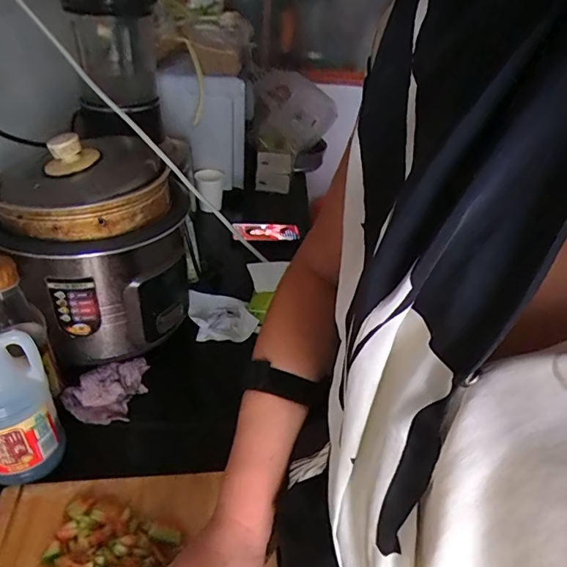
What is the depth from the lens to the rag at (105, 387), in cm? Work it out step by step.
Opposite edges: (62, 404), (147, 388)
Actual span across the view ≈ 11.9 cm
Span in the image = √((147 − 62)² + (404 − 388)²) = 86 px
Focal length ≈ 470 px
Depth = focal length × actual span ÷ span in the image = 470 × 11.9 ÷ 86 = 65.0 cm
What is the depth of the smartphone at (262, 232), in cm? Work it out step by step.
Opposite edges: (237, 232), (299, 232)
Actual span across the view ≈ 13.6 cm
Span in the image = 299 − 237 = 62 px
Depth = focal length × actual span ÷ span in the image = 470 × 13.6 ÷ 62 = 103.1 cm
